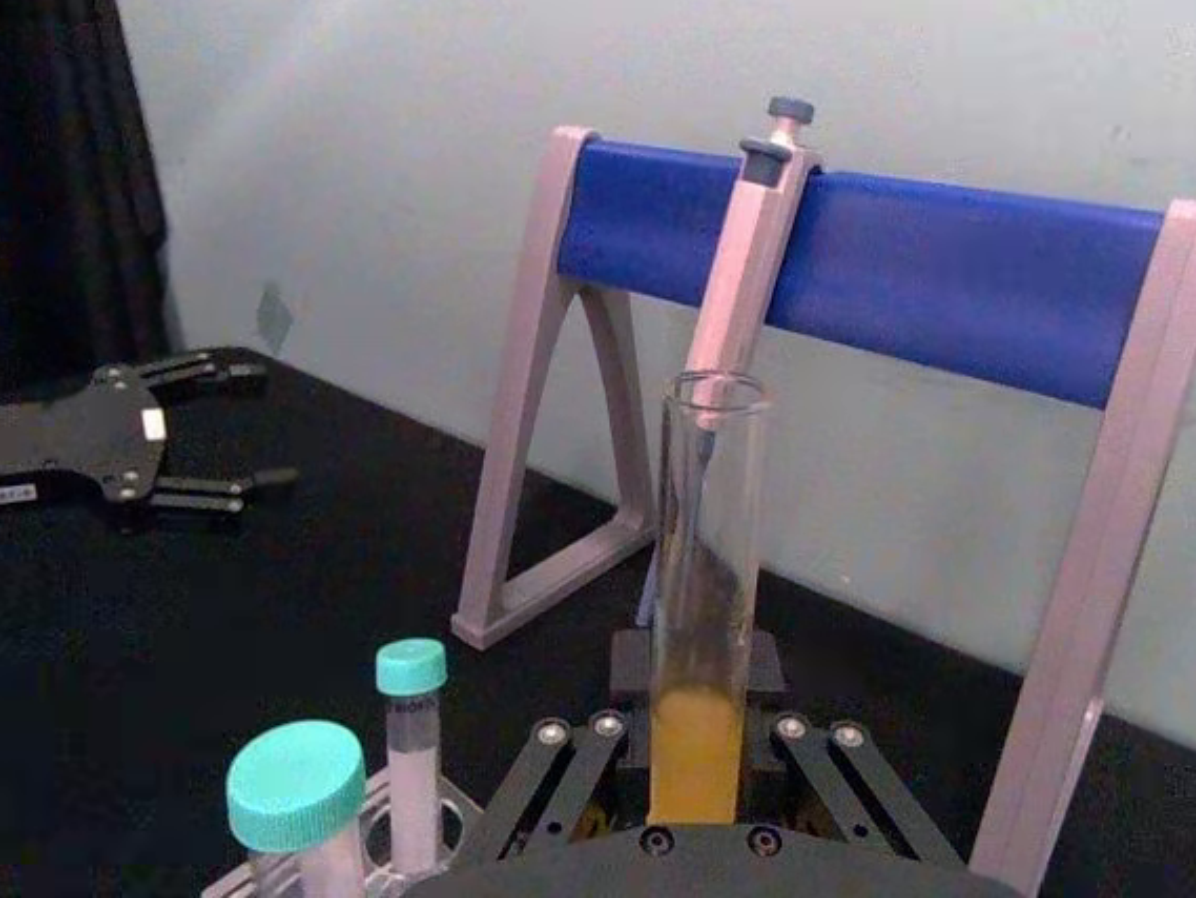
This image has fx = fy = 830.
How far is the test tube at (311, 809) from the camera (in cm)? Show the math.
Real size ≈ 3.2 cm
Opposite edges: (230, 809), (360, 809)
Size in pixels = 360 − 230 = 130 px
Depth = focal length × real size / size in pixels = 830 × 3.2 / 130 = 20.4 cm
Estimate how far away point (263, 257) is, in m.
0.82
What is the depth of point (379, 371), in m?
0.76
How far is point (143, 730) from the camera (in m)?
0.39
